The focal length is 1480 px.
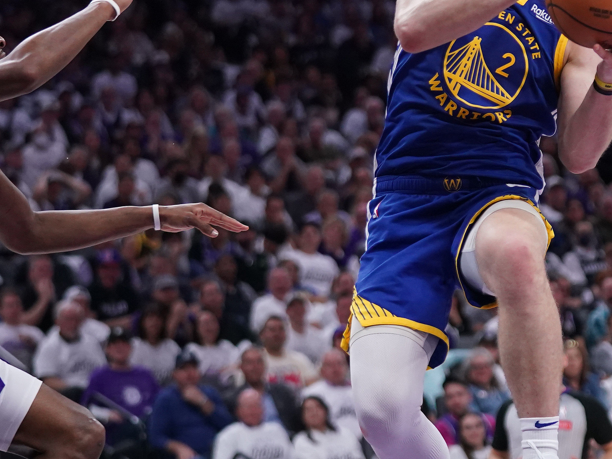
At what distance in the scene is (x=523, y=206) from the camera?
507cm

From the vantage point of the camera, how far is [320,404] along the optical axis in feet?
37.0

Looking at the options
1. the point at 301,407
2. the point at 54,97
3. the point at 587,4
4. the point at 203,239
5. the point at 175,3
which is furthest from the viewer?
the point at 175,3

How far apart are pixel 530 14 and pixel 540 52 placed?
155 mm

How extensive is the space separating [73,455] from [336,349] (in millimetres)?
7536

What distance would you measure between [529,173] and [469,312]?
853 cm

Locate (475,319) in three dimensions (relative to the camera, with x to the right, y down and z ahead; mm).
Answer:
(1565, 829, 13713)

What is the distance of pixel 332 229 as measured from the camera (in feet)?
46.3

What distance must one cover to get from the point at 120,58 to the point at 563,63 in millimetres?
12347

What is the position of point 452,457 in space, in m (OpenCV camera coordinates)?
(1.04, 1.62, 10.55)

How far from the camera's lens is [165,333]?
12.3m

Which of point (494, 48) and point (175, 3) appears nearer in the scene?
point (494, 48)

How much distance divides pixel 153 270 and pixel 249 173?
2.26 metres

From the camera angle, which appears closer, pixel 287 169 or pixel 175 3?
pixel 287 169

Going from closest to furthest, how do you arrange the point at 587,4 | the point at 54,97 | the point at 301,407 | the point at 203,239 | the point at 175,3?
the point at 587,4 < the point at 301,407 < the point at 203,239 < the point at 54,97 < the point at 175,3

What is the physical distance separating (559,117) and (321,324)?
25.3ft

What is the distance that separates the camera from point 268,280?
1316 cm

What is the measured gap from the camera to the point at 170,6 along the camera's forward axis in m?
19.5

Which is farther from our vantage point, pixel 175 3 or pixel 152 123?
pixel 175 3

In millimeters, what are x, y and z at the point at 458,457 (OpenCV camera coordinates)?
(1075, 1607, 10507)

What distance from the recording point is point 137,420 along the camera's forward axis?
1123cm

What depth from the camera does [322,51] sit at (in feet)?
63.2

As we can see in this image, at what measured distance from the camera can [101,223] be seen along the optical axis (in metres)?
5.44
